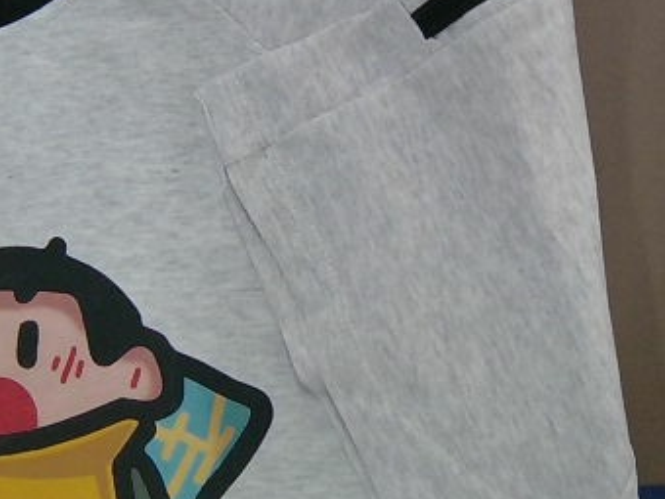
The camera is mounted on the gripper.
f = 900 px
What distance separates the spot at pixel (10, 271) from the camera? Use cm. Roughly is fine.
It's about 38 cm away.
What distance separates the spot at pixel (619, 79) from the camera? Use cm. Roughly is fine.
It's about 32 cm away.
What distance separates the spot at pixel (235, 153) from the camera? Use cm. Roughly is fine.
It's about 35 cm away.
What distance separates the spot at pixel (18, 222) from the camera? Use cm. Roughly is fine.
It's about 38 cm away.
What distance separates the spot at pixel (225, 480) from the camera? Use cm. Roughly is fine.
It's about 36 cm away.
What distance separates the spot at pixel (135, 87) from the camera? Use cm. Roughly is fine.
It's about 37 cm away.
